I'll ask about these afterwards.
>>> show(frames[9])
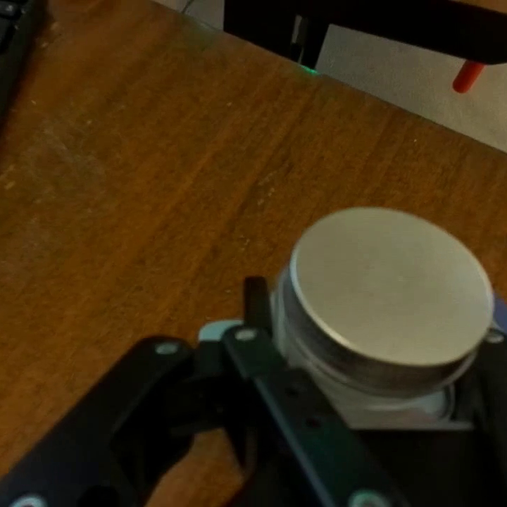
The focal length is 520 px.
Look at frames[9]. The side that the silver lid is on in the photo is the right.
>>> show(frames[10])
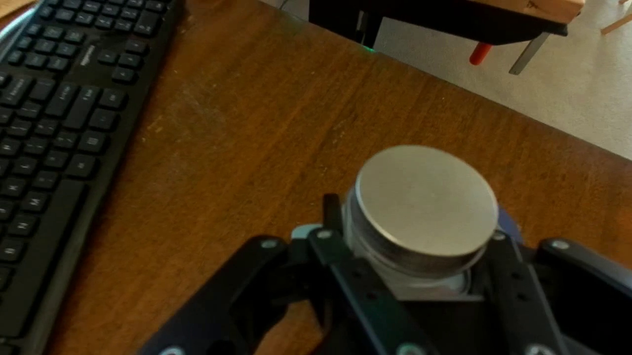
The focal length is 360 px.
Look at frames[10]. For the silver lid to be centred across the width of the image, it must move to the left.
